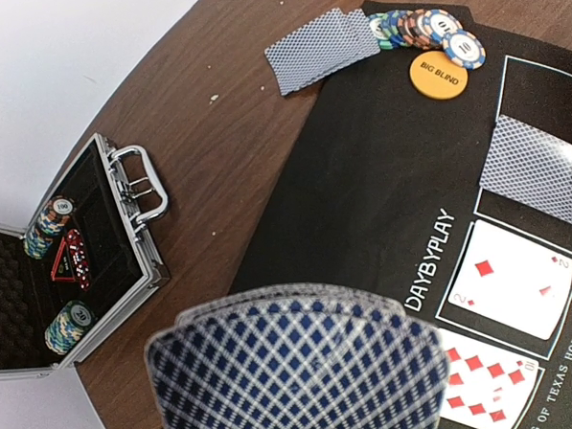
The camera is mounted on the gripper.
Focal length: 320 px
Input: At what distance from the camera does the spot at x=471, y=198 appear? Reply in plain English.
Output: The scene depth at the spot at x=471, y=198 is 0.201 metres.
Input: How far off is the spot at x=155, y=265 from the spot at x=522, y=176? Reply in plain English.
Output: The vector from the spot at x=522, y=176 to the spot at x=155, y=265 has a length of 0.310 metres.
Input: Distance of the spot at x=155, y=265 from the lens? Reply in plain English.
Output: Looking through the camera, the spot at x=155, y=265 is about 0.274 metres away.
